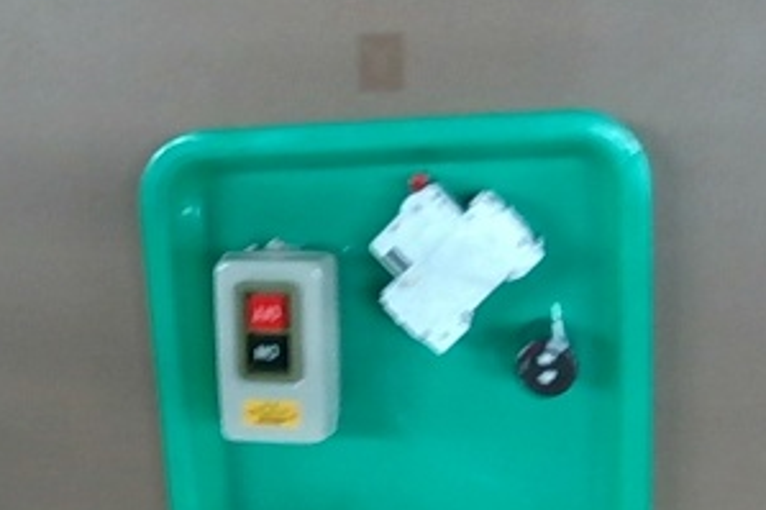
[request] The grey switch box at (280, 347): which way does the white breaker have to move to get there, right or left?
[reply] Left.
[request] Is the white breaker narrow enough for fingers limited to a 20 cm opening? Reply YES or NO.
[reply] YES.
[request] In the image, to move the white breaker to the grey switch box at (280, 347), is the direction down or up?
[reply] Down.
